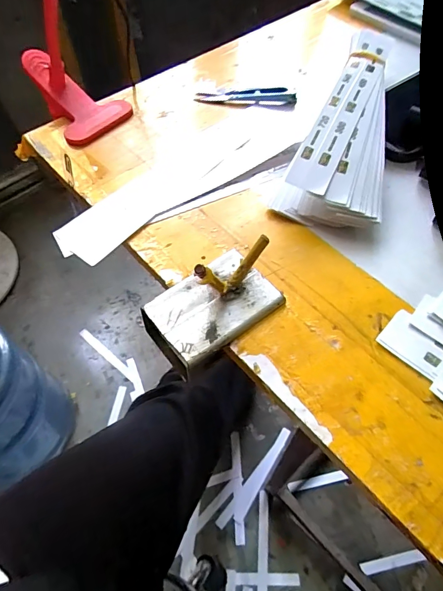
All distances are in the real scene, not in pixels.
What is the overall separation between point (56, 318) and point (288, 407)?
98.9 cm

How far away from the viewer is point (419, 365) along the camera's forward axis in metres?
0.242

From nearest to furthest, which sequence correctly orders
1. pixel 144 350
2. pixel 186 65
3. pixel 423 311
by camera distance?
pixel 423 311 → pixel 186 65 → pixel 144 350

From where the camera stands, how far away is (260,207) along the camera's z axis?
31.6cm

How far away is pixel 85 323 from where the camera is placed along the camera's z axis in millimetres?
1068

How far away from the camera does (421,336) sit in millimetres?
252

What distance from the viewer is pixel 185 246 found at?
294mm

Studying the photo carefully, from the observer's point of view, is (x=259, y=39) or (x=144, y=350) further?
(x=144, y=350)

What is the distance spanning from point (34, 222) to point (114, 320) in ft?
1.598

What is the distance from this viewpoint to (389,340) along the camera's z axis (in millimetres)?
251

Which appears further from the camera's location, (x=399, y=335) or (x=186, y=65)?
(x=186, y=65)

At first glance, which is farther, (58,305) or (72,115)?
(58,305)

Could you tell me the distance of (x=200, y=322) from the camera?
254mm

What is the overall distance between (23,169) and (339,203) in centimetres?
130.7

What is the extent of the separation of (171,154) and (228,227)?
0.336 ft

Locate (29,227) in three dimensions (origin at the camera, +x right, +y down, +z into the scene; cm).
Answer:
(-62.4, -22.2, 126.4)

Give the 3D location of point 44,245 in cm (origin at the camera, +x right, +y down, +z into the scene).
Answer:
(-55.5, -15.8, 121.5)

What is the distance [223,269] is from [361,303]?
0.099 metres

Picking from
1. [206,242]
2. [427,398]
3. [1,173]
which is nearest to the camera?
[427,398]

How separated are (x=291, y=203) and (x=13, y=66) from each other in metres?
1.185

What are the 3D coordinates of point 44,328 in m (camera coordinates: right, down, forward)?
(-0.485, 0.091, 1.065)

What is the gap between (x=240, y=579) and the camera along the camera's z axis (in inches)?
30.29

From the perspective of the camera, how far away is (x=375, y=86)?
1.118 feet
